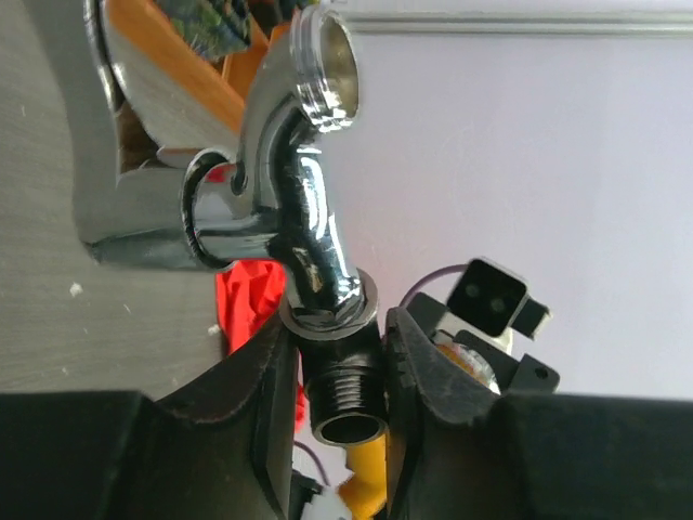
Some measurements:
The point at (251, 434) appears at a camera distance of 68 millimetres.
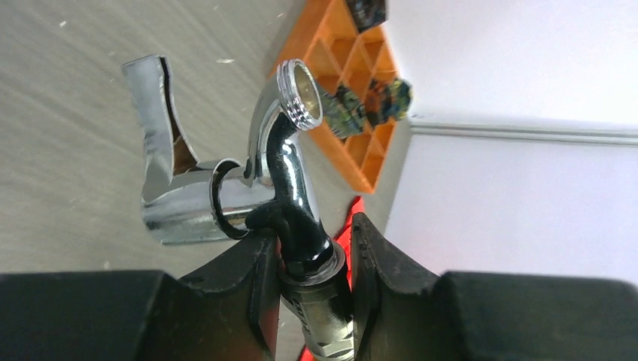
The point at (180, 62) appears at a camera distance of 330 millimetres.
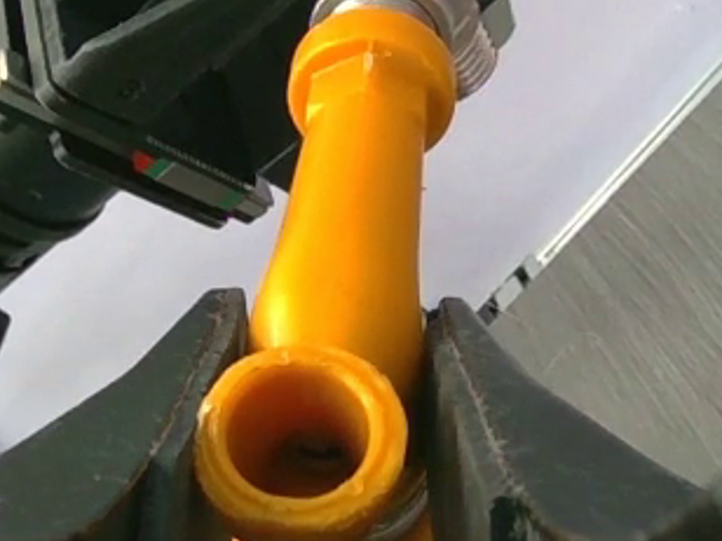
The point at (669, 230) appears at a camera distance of 558 millimetres.
